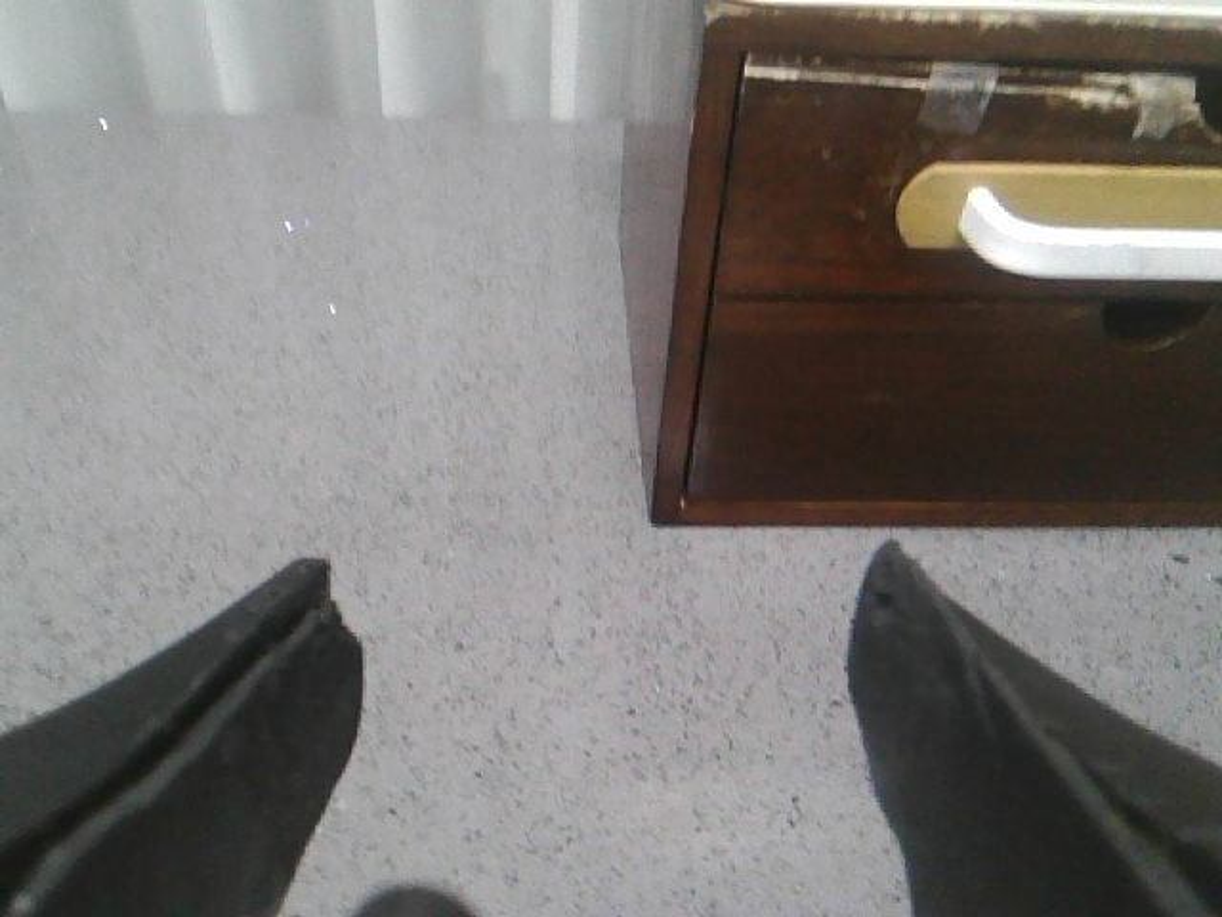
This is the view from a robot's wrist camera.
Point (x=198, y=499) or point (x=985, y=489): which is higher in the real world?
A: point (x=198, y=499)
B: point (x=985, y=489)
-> B
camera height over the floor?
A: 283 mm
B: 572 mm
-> A
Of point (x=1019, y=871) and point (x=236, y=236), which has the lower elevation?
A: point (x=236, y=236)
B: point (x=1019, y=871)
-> A
